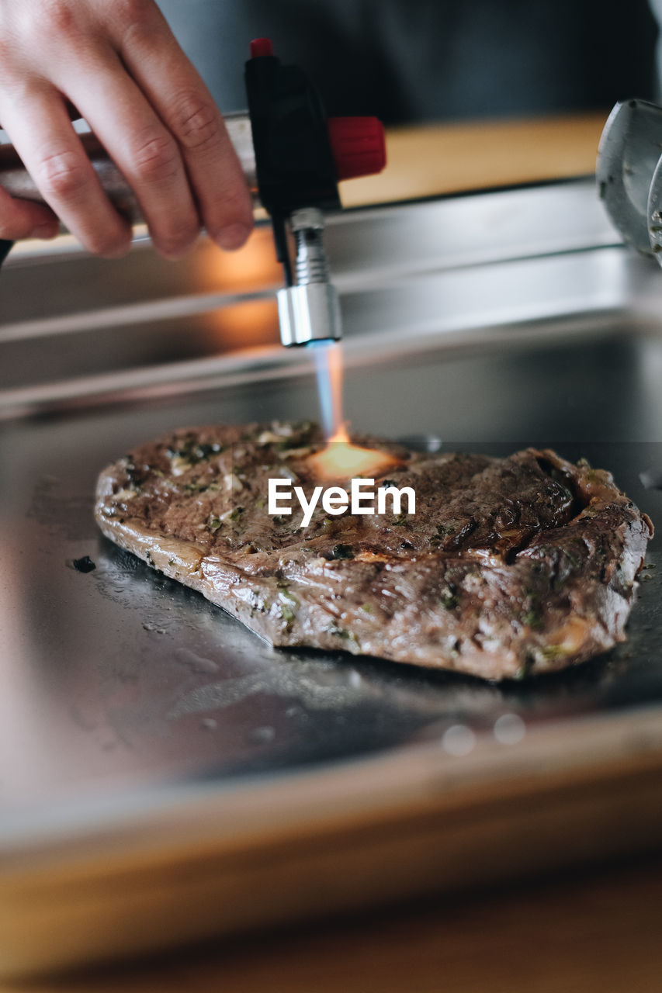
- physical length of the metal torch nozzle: 2.1 inches
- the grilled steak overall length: 7.5 inches
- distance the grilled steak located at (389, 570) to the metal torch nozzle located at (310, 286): 4.9 inches
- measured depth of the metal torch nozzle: 18.8 inches
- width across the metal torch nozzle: 0.9 inches
